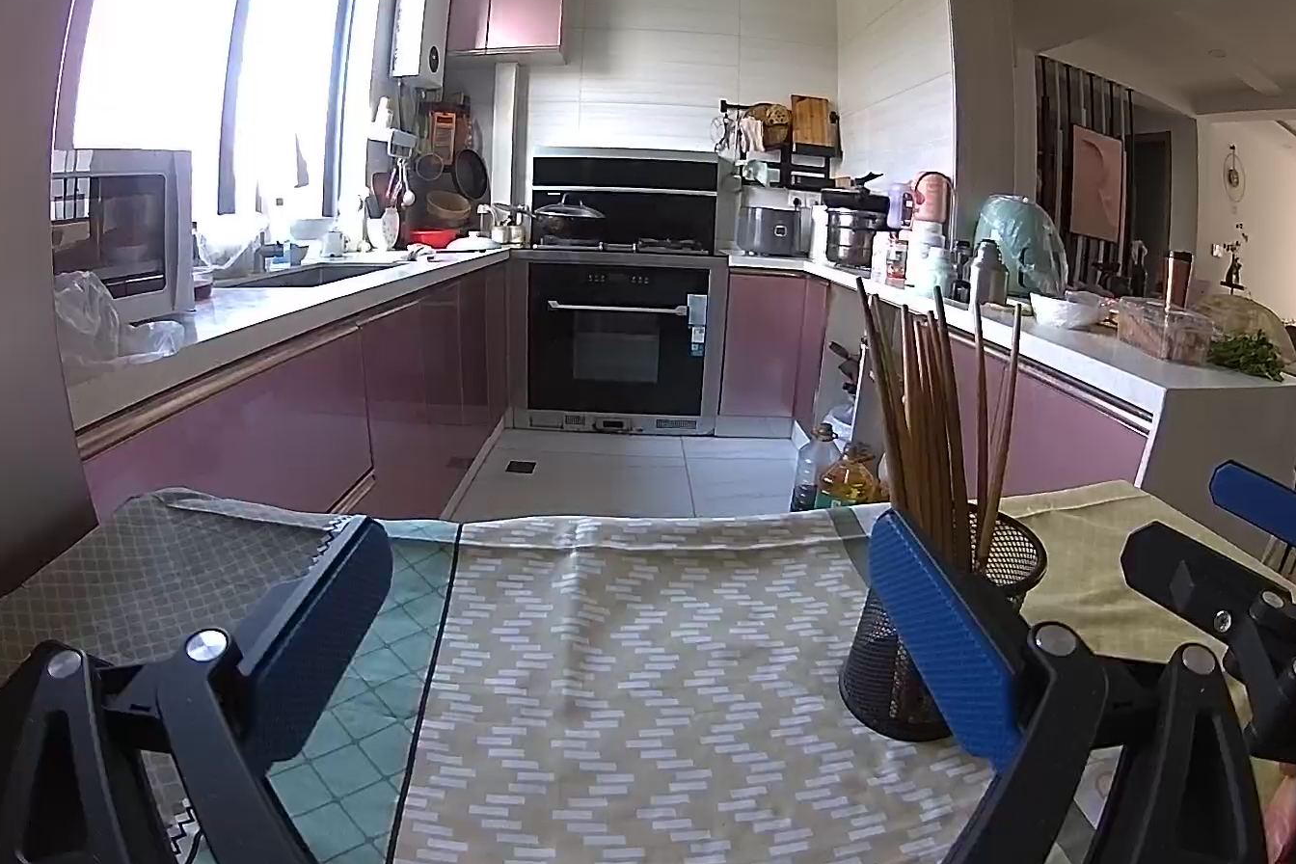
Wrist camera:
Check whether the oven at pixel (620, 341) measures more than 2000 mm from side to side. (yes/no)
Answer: no
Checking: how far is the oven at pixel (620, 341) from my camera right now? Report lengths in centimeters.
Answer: 247.3 cm.
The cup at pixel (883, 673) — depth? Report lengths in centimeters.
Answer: The cup at pixel (883, 673) sits about 23.1 cm away.
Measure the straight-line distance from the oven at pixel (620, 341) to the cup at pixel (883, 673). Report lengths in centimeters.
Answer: approx 225.5 cm
